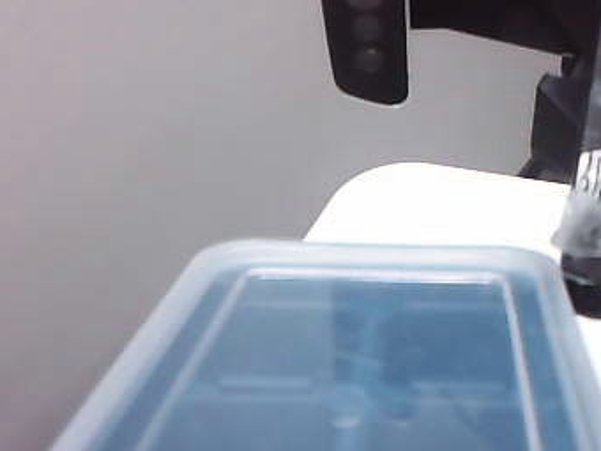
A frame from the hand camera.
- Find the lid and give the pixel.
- (359, 443)
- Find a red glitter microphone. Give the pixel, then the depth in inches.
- I don't see any red glitter microphone in this image.
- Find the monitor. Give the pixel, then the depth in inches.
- I don't see any monitor in this image.
